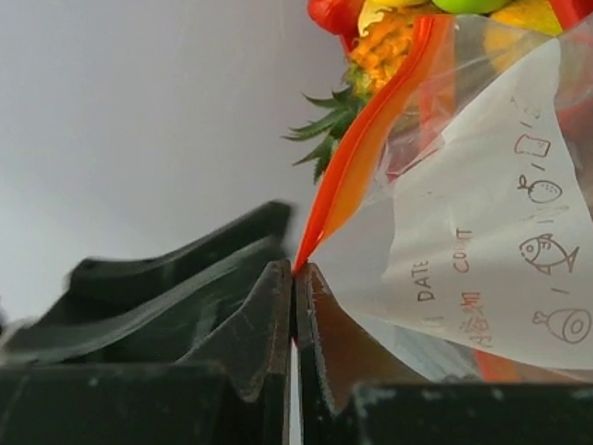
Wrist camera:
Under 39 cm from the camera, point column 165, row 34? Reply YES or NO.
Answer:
NO.
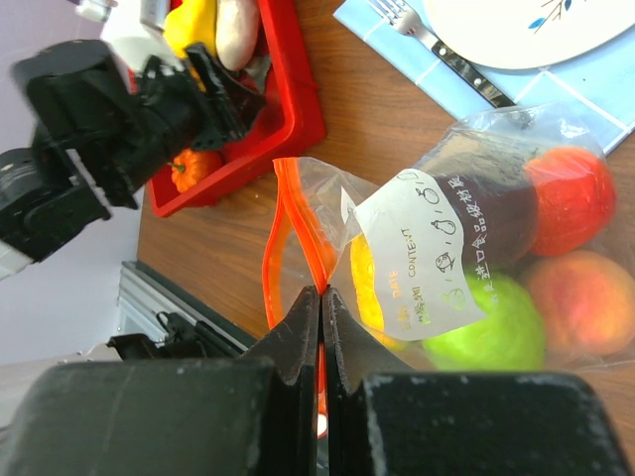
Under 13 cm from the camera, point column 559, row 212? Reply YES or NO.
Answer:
NO.
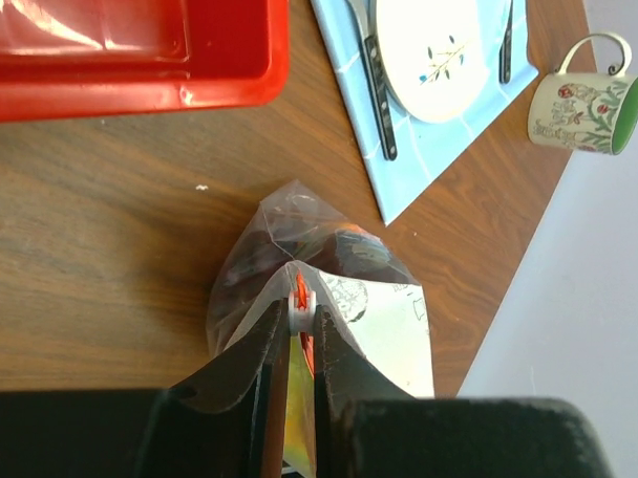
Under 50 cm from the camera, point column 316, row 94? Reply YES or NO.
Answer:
YES.
